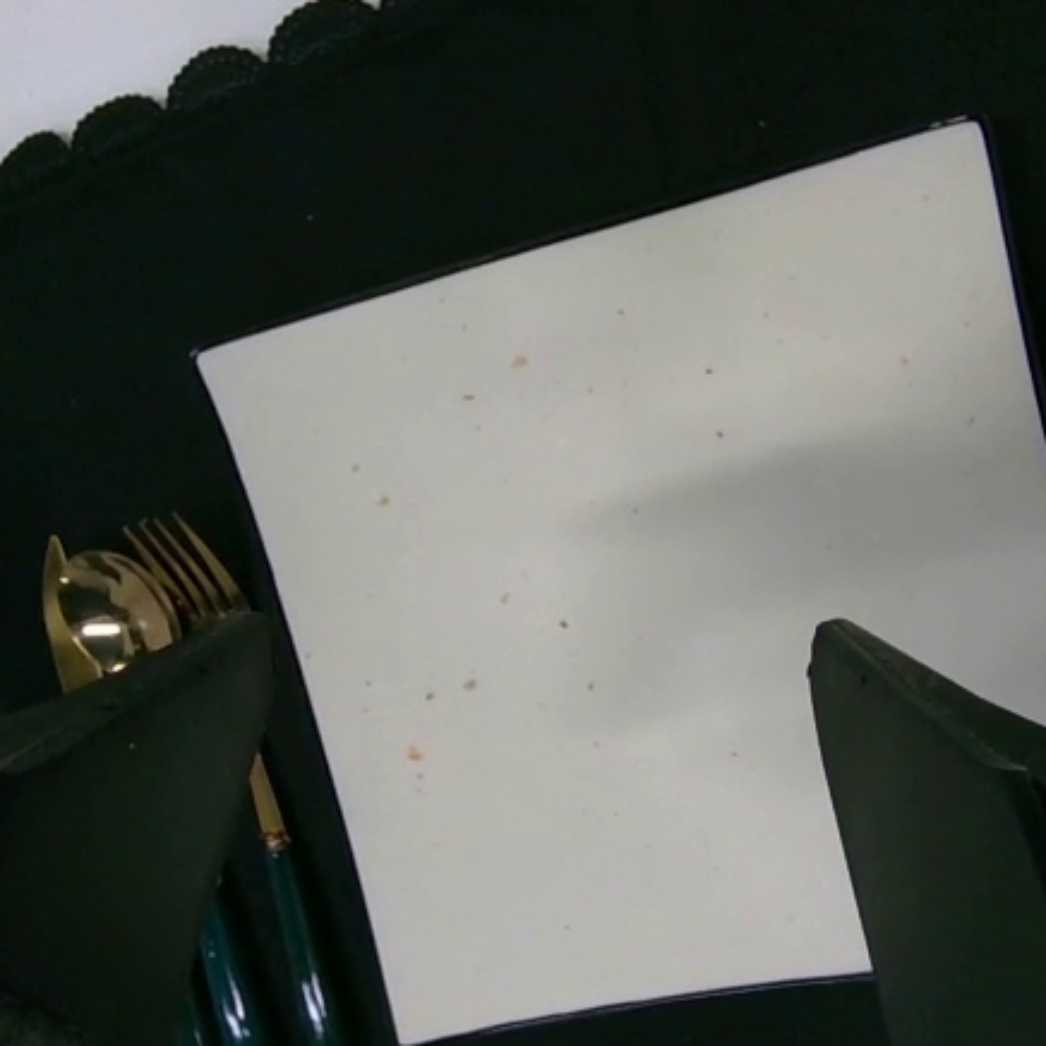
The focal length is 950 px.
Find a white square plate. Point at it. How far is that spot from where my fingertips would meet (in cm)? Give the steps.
Where the fingertips would meet: at (536, 639), depth ≈ 14.9 cm
White square plate: at (569, 483), depth ≈ 26.0 cm
Forward = object depth − fingertip depth = 26.0 − 14.9 = 11.1 cm
Right of the fingertips ≈ 0.5 cm
Down from the fingertips ≈ -2.9 cm
Distance = √(forward² + right² + down²) = √(11.1² + 0.5² + (-2.9)²) = 11.5 cm
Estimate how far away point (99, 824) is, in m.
0.09
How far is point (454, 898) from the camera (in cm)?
27.7
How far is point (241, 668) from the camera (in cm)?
13.5
